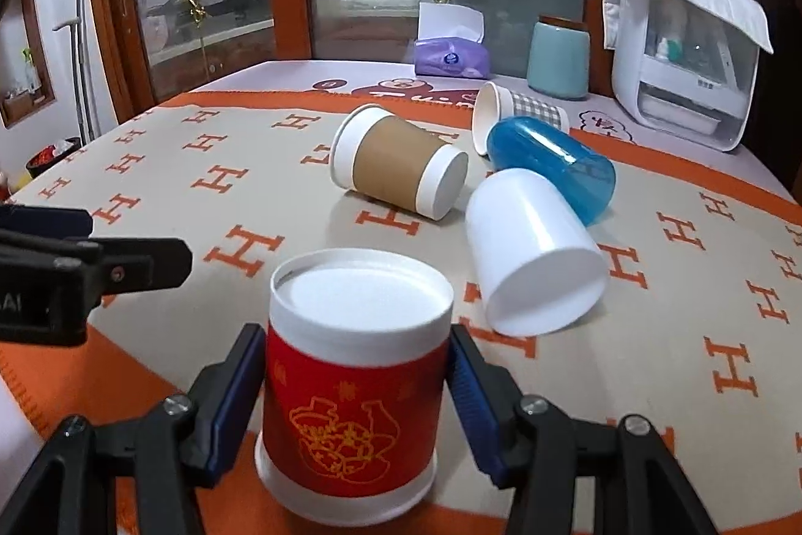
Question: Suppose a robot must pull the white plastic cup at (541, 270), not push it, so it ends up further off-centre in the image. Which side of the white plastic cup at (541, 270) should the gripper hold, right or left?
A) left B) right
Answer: B) right

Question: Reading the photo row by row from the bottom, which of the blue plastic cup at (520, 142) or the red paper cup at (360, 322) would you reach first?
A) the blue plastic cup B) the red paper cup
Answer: B) the red paper cup

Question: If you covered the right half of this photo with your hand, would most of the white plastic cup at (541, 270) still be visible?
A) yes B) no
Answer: B) no

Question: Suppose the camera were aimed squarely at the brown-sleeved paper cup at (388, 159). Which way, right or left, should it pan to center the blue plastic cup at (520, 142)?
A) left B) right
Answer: B) right

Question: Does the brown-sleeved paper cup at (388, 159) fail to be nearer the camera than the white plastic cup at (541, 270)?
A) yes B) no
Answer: A) yes

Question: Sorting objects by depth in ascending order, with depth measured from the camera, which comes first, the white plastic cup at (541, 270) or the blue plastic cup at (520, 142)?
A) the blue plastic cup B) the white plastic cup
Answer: B) the white plastic cup

